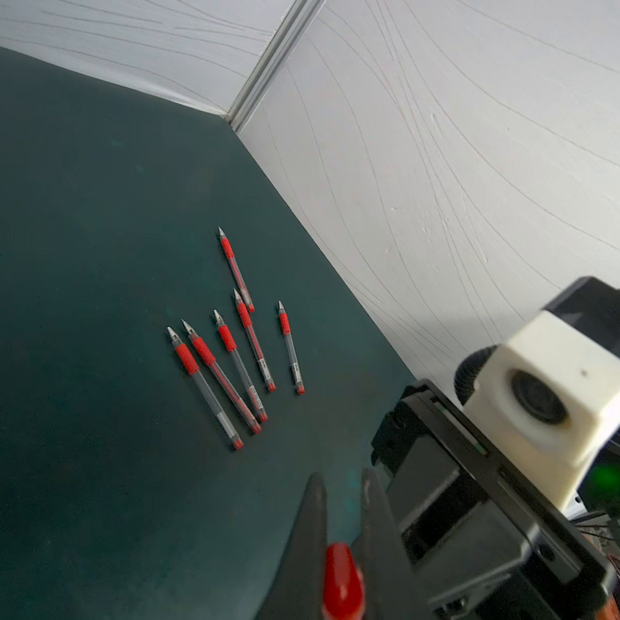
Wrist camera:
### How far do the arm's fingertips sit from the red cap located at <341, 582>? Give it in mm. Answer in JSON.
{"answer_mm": 20}

